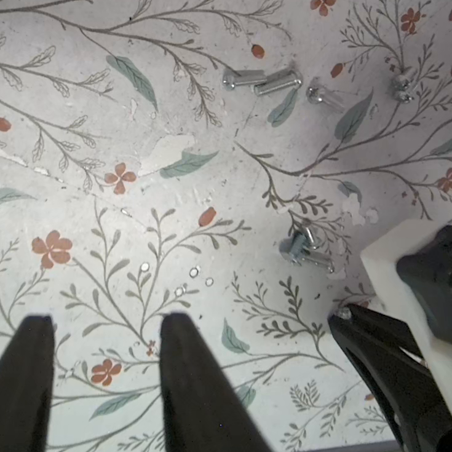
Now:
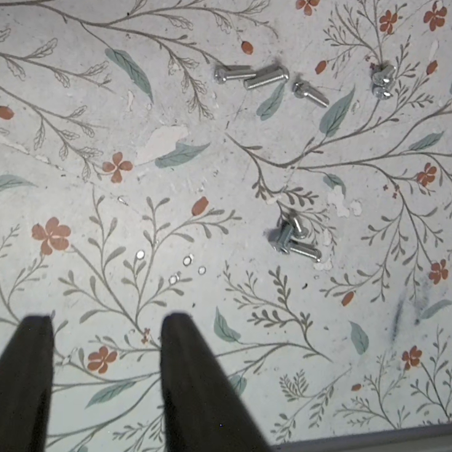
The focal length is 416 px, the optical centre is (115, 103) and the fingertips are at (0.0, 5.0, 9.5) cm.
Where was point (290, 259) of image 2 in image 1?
[302, 270]
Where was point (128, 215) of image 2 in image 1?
[132, 227]
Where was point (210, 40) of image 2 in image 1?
[218, 44]
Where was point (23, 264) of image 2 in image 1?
[23, 278]
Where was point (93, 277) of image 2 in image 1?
[96, 290]
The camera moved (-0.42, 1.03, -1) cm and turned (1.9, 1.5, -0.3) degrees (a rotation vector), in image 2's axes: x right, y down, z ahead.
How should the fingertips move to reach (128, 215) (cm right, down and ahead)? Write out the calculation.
Match in image 1: (132, 227)
Lens distortion: small
With the camera's turn undone = (132, 227) rotated by (-1.9, -1.5, 0.3) degrees = (121, 242)
Parallax in y = 242 - 215 = 27 px
Pixels from centre = 242 - 103 = 139 px
Depth = (focal length × move down - pixels from centre × move ahead) / parallax = (416 × 1.03 - 139 × (-1)) / 27 = (428.48 - (-139)) / 27 = 567.48 / 27 = 21.0 cm
Right of the camera ≈ 0.7 cm
Down from the camera ≈ 5.3 cm
From the fingertips = (right, down, depth) - fingertips = (0.7, 5.3, 21.0) - (0.0, 5.0, 9.5) = (0.7, 0.3, 11.5) cm
Would closing now pinch that exact spot? no
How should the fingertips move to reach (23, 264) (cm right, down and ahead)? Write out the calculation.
Match in image 1: (23, 278)
Lens distortion: small
With the camera's turn undone = (23, 278) rotated by (-1.9, -1.5, 0.3) degrees = (9, 295)
Parallax in y = 295 - 264 = 31 px
Pixels from centre = 295 - 103 = 192 px
Depth = (focal length × move down - pixels from centre × move ahead) / parallax = (416 × 1.03 - 192 × (-1)) / 31 = (428.48 - (-192)) / 31 = 620.48 / 31 = 20.0 cm
Right of the camera ≈ -4.4 cm
Down from the camera ≈ 7.3 cm
From the fingertips = (right, down, depth) - fingertips = (-4.4, 7.3, 20.0) - (0.0, 5.0, 9.5) = (-4.4, 2.3, 10.5) cm
Would closing now pinch that exact spot? no
